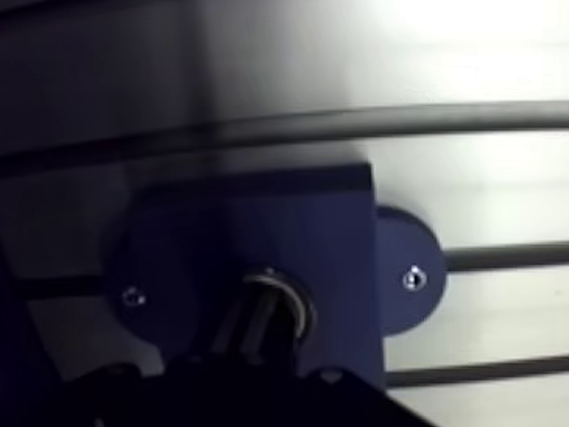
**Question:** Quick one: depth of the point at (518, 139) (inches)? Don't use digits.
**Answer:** Seven inches.

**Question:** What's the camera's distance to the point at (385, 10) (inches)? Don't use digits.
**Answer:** Seven inches.

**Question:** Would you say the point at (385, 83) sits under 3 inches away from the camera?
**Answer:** No.

